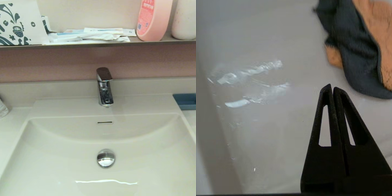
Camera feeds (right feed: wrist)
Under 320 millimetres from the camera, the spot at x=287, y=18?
yes
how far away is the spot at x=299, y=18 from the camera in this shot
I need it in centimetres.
25.2 centimetres
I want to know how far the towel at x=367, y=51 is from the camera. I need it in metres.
0.227 metres
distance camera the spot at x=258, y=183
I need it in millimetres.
249 millimetres
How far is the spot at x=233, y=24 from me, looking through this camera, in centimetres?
25.6 centimetres
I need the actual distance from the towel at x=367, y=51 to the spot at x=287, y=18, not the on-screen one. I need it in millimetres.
122 millimetres
